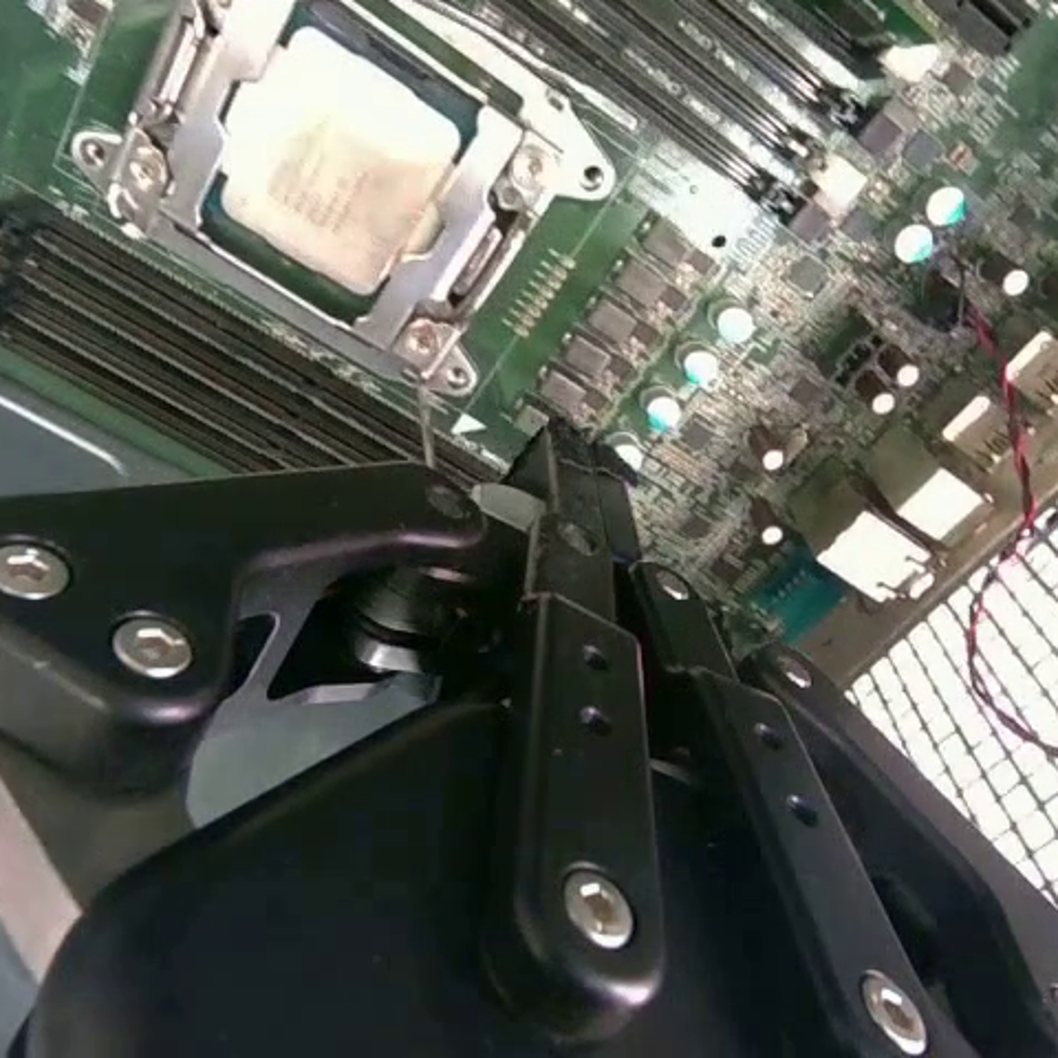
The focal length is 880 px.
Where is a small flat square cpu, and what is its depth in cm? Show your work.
Location: (338, 166)
Edges: (278, 250), (393, 78)
Size in pixels = √((393 − 278)² + (250 − 78)²) = 207 px
Physical size ≈ 4.4 cm
Distance from the camera = focal length × physical size / size in pixels = 880 × 4.4 / 207 = 18.7 cm
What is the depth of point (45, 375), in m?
0.22
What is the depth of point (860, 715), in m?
0.11
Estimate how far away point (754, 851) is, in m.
0.08
